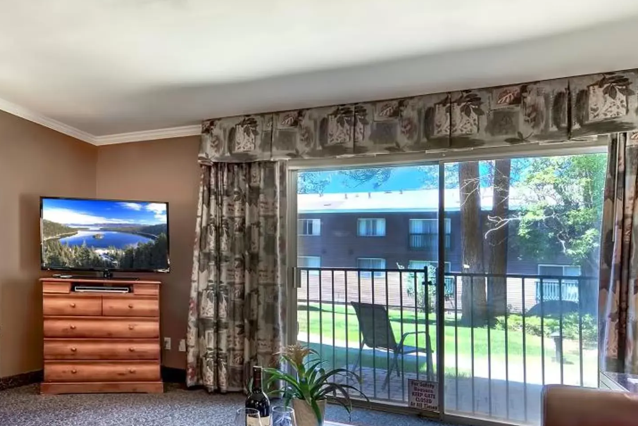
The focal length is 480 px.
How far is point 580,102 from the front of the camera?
11.4 ft

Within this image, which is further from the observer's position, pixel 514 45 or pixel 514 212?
pixel 514 212

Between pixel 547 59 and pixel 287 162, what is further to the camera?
pixel 287 162

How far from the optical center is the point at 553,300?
3636 millimetres

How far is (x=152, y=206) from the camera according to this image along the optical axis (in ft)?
13.5

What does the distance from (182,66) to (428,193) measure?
77.8 inches

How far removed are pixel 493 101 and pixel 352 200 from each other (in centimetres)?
118

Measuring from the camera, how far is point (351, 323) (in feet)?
13.2

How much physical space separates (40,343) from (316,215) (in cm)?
270

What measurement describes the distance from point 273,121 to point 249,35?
1245 millimetres

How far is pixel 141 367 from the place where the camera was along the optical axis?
367 centimetres

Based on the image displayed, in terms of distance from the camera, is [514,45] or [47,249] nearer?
[514,45]

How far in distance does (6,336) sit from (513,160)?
414cm

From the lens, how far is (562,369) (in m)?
3.70

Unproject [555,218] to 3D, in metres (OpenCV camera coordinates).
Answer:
(1.56, 0.08, 3.58)

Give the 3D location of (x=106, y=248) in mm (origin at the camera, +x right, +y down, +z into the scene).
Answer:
(-1854, 322, 3909)

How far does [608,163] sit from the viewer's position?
3437 mm

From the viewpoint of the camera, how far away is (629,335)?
3.18 m

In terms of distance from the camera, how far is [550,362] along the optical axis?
372 cm

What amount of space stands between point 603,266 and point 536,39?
1477 mm

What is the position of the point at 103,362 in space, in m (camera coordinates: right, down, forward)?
(-1.78, 1.24, 3.59)
